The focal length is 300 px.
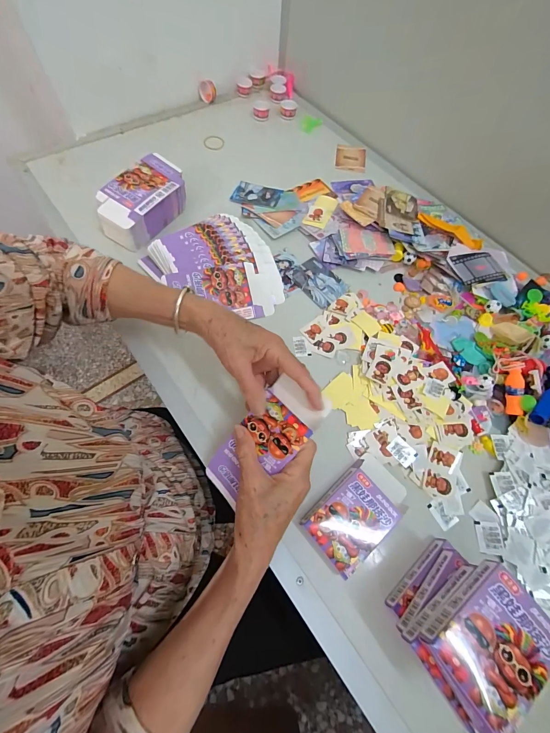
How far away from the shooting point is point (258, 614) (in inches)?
18.66

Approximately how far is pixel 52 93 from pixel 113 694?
0.994 meters

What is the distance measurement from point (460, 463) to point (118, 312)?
450 mm

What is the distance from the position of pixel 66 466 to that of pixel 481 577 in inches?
13.79

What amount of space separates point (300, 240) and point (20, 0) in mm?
641

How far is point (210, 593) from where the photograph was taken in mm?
264

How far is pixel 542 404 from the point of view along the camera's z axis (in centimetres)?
38.0

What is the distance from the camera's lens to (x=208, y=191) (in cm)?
59.5

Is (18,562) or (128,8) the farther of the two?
(128,8)

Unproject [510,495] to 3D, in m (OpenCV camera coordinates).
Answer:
(0.276, 0.151, 0.347)

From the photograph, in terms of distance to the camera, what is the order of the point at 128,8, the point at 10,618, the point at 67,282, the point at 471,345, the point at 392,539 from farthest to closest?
the point at 128,8 → the point at 471,345 → the point at 392,539 → the point at 67,282 → the point at 10,618

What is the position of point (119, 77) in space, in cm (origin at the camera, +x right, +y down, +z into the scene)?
(-32.7, -60.7, 62.1)

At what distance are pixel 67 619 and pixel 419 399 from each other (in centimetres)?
40.0

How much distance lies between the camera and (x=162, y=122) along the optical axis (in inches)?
24.70

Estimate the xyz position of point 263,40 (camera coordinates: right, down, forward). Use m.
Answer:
(-0.029, -0.833, 0.755)

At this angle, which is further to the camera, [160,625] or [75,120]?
[75,120]

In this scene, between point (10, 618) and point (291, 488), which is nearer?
point (10, 618)

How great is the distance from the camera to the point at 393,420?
38.1 cm

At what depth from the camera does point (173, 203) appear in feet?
1.588

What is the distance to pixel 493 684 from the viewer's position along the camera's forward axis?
21.4 centimetres

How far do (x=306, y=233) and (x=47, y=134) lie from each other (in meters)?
0.662

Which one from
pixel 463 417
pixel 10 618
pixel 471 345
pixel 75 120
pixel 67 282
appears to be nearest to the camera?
pixel 10 618

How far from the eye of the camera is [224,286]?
431mm
